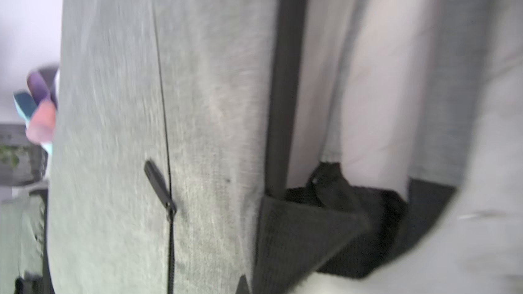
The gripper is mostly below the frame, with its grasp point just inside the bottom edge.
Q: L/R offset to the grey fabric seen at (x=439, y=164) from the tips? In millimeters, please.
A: right by 62
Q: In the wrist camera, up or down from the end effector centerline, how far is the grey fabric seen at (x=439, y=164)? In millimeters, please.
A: up by 58
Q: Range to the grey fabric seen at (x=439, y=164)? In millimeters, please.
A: 70
